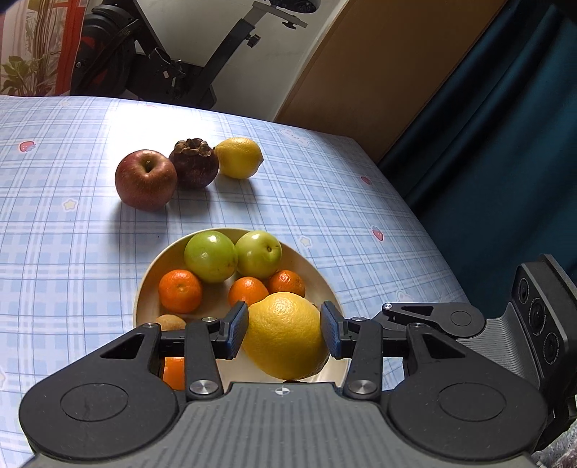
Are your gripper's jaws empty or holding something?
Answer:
They are closed around a piece of fruit.
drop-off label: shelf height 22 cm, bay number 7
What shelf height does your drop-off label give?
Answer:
The label gives a shelf height of 22 cm.
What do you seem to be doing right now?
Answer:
I seem to be picking up or placing a large yellow-orange fruit at the bowl of fruit.
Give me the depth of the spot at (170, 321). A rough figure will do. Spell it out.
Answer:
Eighteen centimetres.
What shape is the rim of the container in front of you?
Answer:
round
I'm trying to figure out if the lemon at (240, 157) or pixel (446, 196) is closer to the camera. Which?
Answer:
The lemon at (240, 157).
